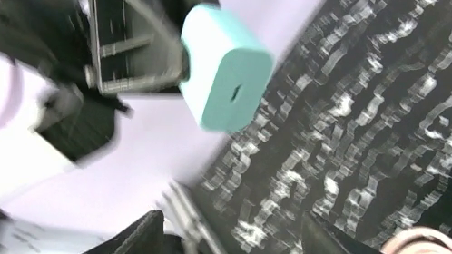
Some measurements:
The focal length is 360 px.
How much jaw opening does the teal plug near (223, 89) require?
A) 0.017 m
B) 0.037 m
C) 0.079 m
B)
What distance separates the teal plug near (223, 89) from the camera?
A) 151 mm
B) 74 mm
A)
